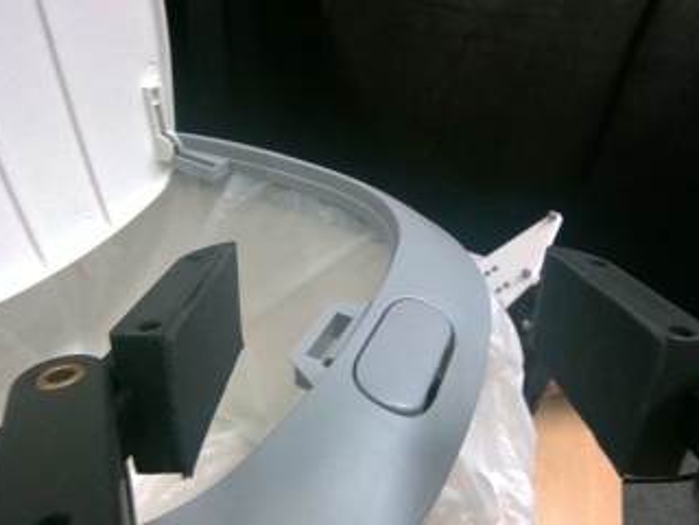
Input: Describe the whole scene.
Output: A bin with a curved grey rim stands open, its white lid raised at the left and a translucent plastic bag lining the inside. Two black gripper fingers reach in from the left and right edges. Behind the bin are a dark backdrop, a white bracket-like piece and a patch of light wood-coloured surface.
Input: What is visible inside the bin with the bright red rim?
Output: The rim is grey, not red; a translucent liner is inside.
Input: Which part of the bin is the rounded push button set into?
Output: The curved rim.
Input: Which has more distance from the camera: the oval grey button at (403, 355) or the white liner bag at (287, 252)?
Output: In terms of distance to the camera, between the white liner bag at (287, 252) and the oval grey button at (403, 355) the larger belongs to the white liner bag.
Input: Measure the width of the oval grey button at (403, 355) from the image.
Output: From the image, the width of the oval grey button at (403, 355) is estimated at 2.1 cm.
